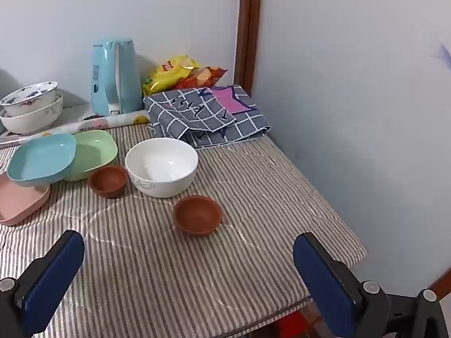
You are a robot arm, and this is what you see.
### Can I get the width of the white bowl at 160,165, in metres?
0.117 metres

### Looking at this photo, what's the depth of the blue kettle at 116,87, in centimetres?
57.0 centimetres

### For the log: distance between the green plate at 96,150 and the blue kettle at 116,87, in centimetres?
16.9 centimetres

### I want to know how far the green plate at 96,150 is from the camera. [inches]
20.4 inches

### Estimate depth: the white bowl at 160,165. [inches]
17.7 inches

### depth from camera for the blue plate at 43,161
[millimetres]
426 millimetres

